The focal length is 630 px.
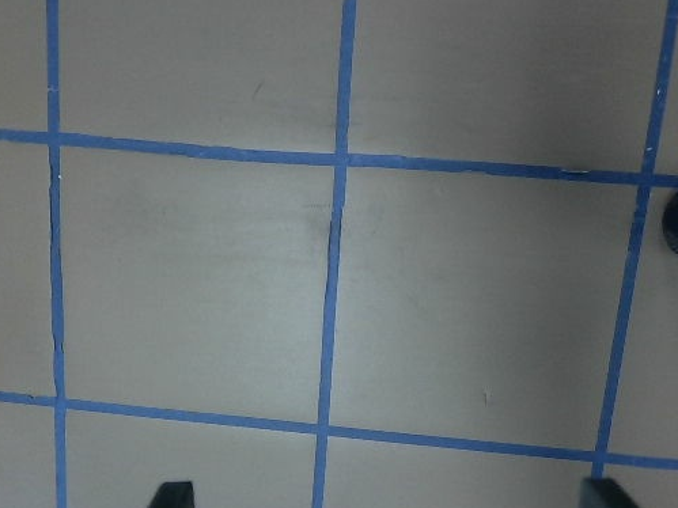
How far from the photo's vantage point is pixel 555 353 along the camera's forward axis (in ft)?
1.729

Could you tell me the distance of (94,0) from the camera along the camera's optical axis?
1.650 feet

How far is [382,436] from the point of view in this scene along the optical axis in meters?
0.552

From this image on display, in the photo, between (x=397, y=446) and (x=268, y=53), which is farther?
(x=397, y=446)

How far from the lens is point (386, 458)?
55.6 cm

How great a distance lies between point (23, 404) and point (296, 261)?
29.0cm

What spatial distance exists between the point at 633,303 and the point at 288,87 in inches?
13.02

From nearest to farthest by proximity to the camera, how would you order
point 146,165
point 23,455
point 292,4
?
point 292,4 → point 146,165 → point 23,455

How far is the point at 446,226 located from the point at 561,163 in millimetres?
102

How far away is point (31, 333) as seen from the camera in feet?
1.837

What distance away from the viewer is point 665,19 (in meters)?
0.474

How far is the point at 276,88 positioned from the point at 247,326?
0.659ft

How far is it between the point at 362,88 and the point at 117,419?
36.4cm

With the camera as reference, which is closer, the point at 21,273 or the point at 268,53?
the point at 268,53

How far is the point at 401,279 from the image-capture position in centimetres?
52.5

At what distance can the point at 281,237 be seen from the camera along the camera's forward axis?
0.527 meters

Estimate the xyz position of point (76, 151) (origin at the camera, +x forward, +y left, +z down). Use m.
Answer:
(0.526, 0.219, -0.086)

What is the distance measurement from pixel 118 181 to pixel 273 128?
0.139 metres

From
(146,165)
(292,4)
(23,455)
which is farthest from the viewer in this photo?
(23,455)

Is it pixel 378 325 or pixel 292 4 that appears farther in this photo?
pixel 378 325

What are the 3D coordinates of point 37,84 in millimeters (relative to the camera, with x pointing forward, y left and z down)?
(519, 249, -140)

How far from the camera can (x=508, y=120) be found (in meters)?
0.496

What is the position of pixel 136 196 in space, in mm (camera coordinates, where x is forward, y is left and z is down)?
(530, 171, -49)
